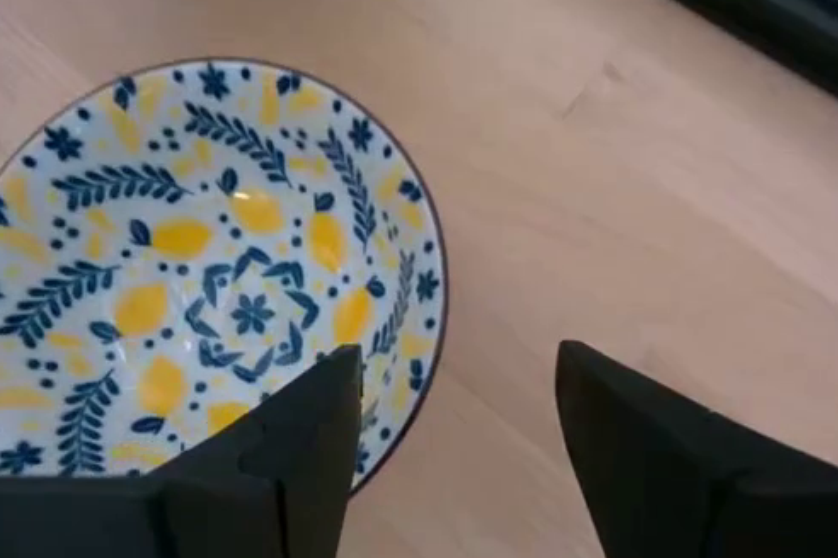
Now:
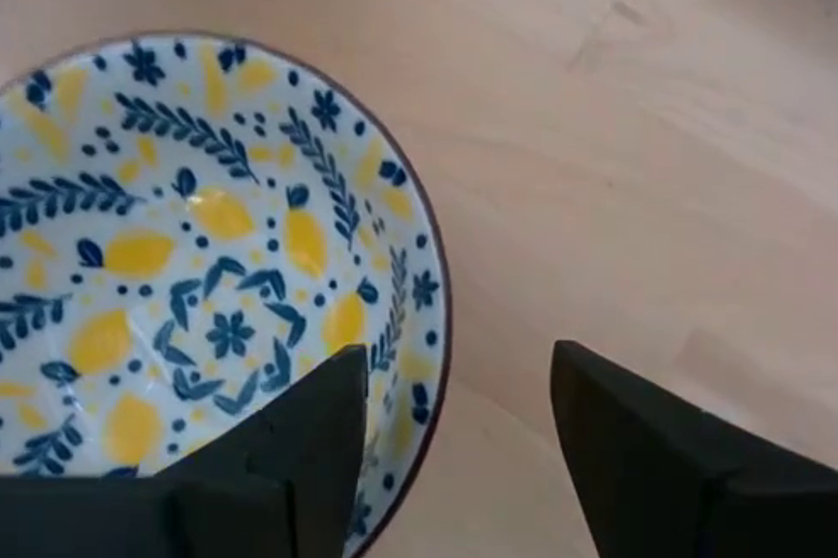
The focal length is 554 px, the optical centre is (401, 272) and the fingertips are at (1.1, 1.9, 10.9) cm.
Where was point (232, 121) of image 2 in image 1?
[278, 134]
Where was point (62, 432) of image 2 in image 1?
[103, 382]
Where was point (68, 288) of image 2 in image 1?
[119, 260]
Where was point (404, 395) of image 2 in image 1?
[402, 368]
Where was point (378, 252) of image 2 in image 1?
[390, 254]
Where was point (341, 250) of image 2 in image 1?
[356, 251]
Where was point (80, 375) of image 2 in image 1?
[122, 335]
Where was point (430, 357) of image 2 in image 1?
[427, 339]
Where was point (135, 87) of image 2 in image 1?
[202, 99]
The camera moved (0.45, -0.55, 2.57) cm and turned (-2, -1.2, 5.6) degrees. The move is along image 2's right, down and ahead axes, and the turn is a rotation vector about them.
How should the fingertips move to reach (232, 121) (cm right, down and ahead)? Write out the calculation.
Same point in image 1: (278, 134)
Lens distortion: small
Without the rotation = (278, 134) rotated by (2, 1.2, -5.6) degrees = (275, 126)
Shift in x = 275 - 232 = 43 px
Pixels from centre = 275 - 401 = -126 px
Depth = (focal length · move right - pixels from centre · move ahead) / shift = (554 · 0.45 - (-126) · 2.57) / 43 = (249.3 - (-323.82)) / 43 = 573.12 / 43 = 13.3 cm
Right of the camera = (x - centre x) · depth / focal length = (232 - 401) · 13.3 / 554 = -4.1 cm
Down from the camera = (y - centre y) · depth / focal length = (121 - 272) · 13.3 / 554 = -3.6 cm
Offset = (right, down, depth) - fingertips = (-4.1, -3.6, 13.3) - (1.1, 1.9, 10.9) = (-5.2, -5.5, 2.4) cm
Would closing now pinch that exact spot? no
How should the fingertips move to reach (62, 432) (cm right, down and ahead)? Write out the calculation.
Same point in image 1: (103, 382)
Lens distortion: small
Without the rotation = (103, 382) rotated by (2, 1.2, -5.6) degrees = (131, 388)
Shift in x = 131 - 62 = 69 px
Pixels from centre = 131 - 401 = -270 px
Depth = (focal length · move right - pixels from centre · move ahead) / shift = (554 · 0.45 - (-270) · 2.57) / 69 = (249.3 - (-693.9)) / 69 = 943.2 / 69 = 13.7 cm
Right of the camera = (x - centre x) · depth / focal length = (62 - 401) · 13.7 / 554 = -8.4 cm
Down from the camera = (y - centre y) · depth / focal length = (432 - 272) · 13.7 / 554 = 4.0 cm
Offset = (right, down, depth) - fingertips = (-8.4, 4.0, 13.7) - (1.1, 1.9, 10.9) = (-9.5, 2.1, 2.8) cm
Would closing now pinch that exact spot? no
